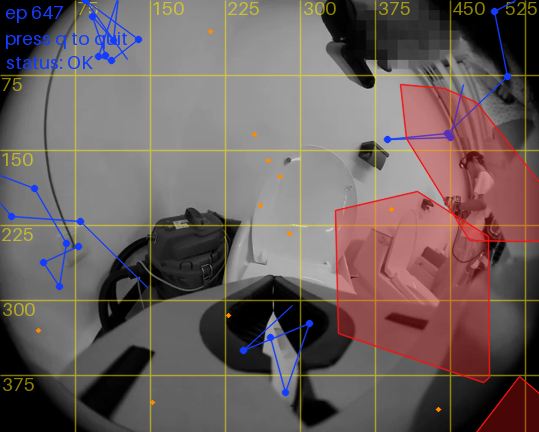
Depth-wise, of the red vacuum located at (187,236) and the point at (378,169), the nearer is the red vacuum located at (187,236).
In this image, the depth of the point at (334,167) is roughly 16.1 in.
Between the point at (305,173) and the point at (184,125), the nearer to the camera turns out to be the point at (305,173).
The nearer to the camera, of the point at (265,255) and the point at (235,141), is the point at (265,255).
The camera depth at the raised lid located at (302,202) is 16.1 in.
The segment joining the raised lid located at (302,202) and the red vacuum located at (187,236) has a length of 15.9 in.
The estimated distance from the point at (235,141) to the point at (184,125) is 12.7 in.
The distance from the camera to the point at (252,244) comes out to 14.8 in.
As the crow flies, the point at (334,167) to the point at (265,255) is 15.0 in.
